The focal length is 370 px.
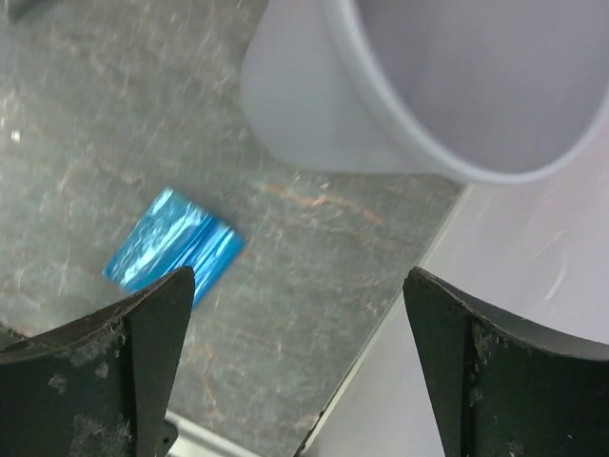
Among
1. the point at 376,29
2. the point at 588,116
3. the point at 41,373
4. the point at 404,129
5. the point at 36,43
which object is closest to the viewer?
the point at 41,373

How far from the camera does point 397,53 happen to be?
463mm

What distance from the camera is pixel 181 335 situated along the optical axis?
5.33 inches

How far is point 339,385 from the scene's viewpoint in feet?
1.67

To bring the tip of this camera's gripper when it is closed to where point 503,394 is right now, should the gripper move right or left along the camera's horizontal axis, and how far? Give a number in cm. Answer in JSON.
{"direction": "right", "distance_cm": 4.4}

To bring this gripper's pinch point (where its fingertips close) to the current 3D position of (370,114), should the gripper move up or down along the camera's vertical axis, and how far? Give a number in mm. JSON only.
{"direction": "up", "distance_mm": 82}

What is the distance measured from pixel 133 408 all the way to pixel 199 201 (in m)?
0.34

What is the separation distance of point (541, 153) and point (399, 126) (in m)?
0.13

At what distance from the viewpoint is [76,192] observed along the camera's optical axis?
0.37 meters

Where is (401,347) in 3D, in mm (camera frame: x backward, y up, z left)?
(-520, -165, -137)

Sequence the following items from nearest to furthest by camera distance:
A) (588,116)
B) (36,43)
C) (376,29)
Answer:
(588,116)
(36,43)
(376,29)

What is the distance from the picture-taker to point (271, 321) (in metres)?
0.46

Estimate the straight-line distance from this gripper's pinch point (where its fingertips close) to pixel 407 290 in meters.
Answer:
0.04

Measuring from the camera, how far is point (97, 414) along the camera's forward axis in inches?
3.12

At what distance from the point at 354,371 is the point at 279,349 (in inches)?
4.84

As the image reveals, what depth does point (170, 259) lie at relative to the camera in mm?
392

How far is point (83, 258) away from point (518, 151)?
1.320 ft

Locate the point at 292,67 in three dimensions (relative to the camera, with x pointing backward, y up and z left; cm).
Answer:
(-26.4, 11.5, 0.7)

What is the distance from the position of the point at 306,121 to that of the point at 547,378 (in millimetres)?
258

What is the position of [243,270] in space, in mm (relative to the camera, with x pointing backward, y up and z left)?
(-441, -48, 71)

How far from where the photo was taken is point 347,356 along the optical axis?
0.51 m

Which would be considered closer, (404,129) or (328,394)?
(404,129)

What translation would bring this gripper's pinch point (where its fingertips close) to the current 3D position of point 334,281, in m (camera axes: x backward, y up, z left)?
(-0.342, -0.050, -0.044)

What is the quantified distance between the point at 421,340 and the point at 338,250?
1.184ft

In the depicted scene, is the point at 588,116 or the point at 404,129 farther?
the point at 588,116

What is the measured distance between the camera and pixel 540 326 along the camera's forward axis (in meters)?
0.09

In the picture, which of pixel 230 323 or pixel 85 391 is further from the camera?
pixel 230 323
